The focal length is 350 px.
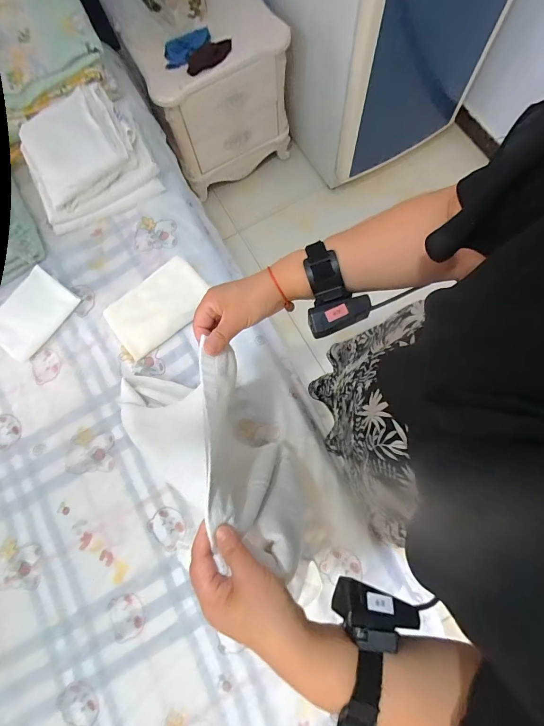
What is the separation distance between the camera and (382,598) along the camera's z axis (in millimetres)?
296

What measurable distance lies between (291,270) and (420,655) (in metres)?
0.368

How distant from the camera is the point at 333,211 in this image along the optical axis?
149.8cm

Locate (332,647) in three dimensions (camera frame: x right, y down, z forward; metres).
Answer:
(0.050, 0.234, 0.285)

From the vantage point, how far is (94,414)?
31.96 inches

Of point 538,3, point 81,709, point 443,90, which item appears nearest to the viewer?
point 81,709

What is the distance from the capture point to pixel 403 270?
14.16 inches

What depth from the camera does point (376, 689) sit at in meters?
0.267

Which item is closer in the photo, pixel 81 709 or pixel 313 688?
pixel 313 688

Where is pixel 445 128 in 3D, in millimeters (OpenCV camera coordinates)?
(689, -928, 1376)

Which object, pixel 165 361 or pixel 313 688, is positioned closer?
pixel 313 688

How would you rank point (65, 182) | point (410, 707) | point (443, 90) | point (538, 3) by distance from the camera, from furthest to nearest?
point (443, 90) > point (538, 3) > point (65, 182) > point (410, 707)

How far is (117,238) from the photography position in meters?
0.973

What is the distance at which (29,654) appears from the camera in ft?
2.339

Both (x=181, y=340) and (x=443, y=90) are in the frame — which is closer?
(x=181, y=340)

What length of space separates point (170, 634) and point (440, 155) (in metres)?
1.714

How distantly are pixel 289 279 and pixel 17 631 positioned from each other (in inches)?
36.00

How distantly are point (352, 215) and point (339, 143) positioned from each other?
31.0cm

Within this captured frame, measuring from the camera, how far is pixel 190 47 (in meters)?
1.000

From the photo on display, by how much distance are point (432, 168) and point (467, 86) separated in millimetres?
262

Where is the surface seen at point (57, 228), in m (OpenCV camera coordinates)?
(-0.553, -0.346, 0.898)

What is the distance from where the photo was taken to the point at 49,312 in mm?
853

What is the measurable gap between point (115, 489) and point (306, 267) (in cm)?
68.0
